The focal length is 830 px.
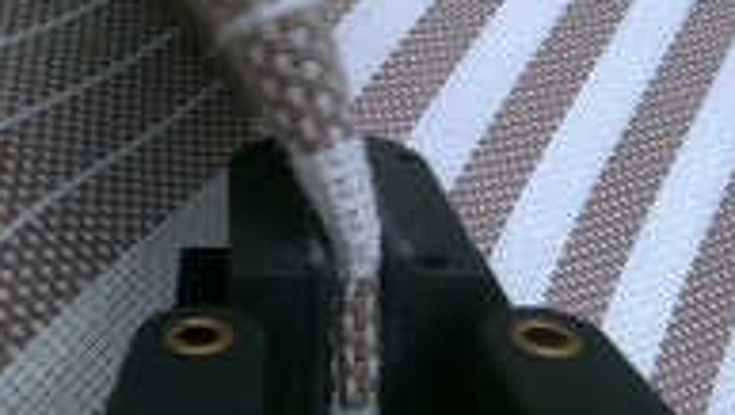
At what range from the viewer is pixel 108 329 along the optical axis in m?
0.091

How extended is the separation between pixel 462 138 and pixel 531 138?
1.5 cm

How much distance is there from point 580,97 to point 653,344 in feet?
0.174

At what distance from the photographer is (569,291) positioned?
132mm

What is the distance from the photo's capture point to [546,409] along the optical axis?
0.067 metres

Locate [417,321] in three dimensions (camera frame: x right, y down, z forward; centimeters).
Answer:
(0.4, 1.1, 8.2)

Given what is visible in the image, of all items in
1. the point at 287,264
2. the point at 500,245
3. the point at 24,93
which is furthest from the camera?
the point at 500,245

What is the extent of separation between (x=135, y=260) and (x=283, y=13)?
0.125ft

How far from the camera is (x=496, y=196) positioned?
0.139 metres

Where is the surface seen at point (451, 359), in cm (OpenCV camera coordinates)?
(0.8, 1.5, 8.4)

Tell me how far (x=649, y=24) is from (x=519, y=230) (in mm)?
70

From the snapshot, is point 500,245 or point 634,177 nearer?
point 500,245

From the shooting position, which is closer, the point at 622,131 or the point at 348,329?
the point at 348,329

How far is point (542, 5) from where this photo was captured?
17.2 centimetres

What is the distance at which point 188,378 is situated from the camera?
6.7 cm

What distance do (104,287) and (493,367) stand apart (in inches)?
1.79

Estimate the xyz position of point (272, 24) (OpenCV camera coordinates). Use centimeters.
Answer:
(-0.9, -1.7, 7.5)

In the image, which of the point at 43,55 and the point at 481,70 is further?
the point at 481,70

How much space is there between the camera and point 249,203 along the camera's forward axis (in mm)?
90

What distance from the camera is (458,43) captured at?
161 millimetres

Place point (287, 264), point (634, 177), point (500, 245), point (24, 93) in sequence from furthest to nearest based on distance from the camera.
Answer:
point (634, 177) → point (500, 245) → point (24, 93) → point (287, 264)

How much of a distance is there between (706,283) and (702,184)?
2.4cm

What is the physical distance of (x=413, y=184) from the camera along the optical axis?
96 mm
